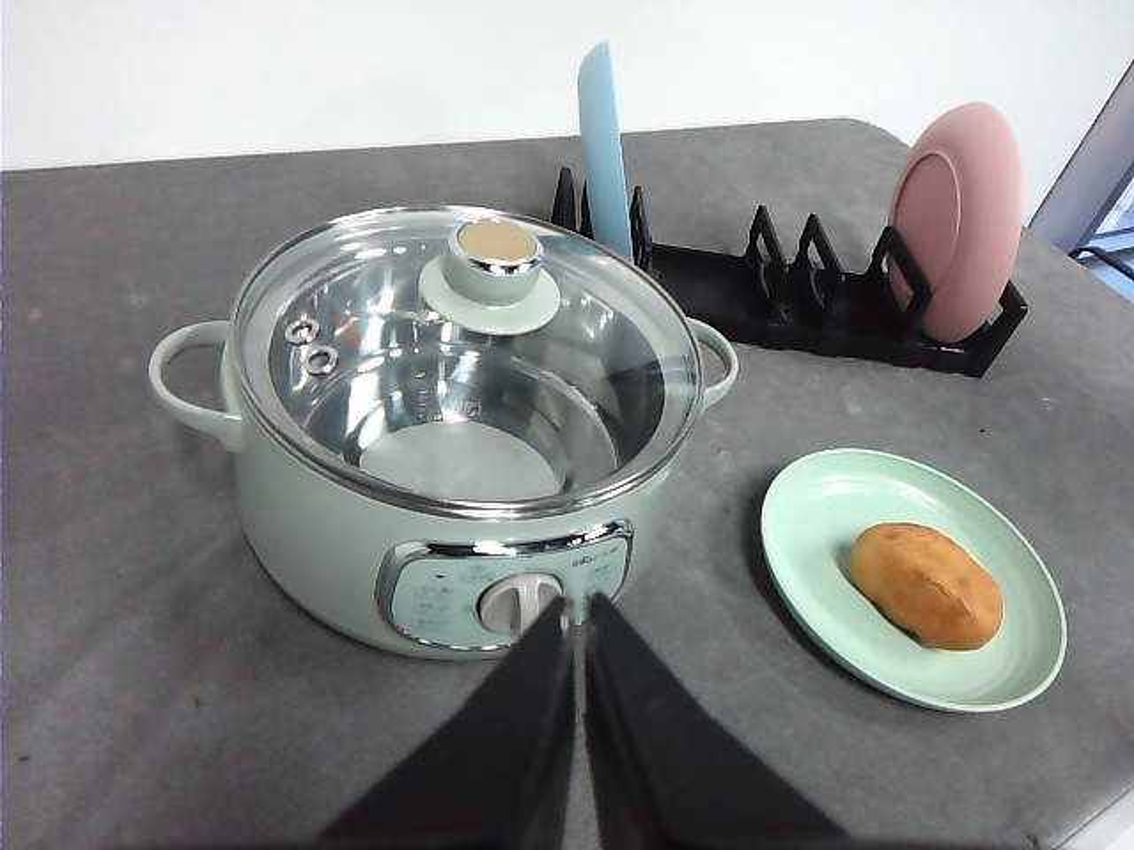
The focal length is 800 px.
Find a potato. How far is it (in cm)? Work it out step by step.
Position in the image: (925, 587)
Edge pixels: (893, 622), (963, 547)
Size in pixels = sqrt((963 - 893)**2 + (622 - 547)**2) = 103 px
True size ~ 6.4 cm
Depth = focal length * true size / size in pixels = 800 * 6.4 / 103 = 49.7 cm
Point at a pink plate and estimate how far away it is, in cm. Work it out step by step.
Position in the image: (961, 220)
Edge pixels: (956, 107), (956, 340)
Size in pixels = 340 - 107 = 233 px
True size ~ 19.5 cm
Depth = focal length * true size / size in pixels = 800 * 19.5 / 233 = 67.0 cm
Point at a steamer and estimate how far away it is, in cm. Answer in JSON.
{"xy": [357, 514], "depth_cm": 34.3}
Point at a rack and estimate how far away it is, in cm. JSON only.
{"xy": [780, 293], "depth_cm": 68.9}
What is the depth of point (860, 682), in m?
0.483
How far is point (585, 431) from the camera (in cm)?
53.1
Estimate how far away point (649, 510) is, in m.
0.390
